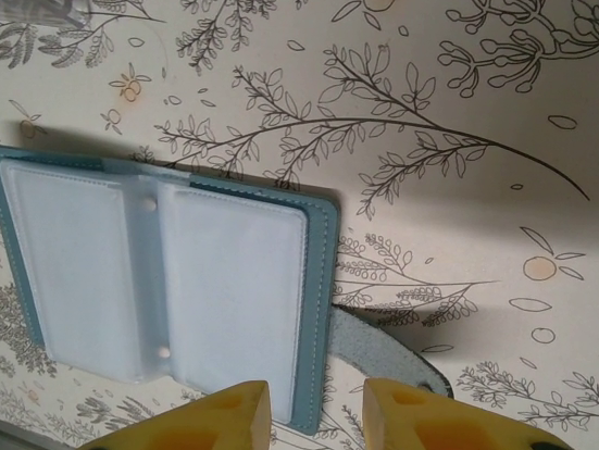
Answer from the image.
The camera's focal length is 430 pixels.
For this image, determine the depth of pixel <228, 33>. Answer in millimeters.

about 136 millimeters

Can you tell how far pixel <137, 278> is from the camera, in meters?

about 0.176 meters

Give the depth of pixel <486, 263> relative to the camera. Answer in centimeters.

about 12.7 centimeters

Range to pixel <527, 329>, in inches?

about 5.1 inches

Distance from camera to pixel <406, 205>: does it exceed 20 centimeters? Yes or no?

no

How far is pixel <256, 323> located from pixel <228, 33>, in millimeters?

about 102 millimeters

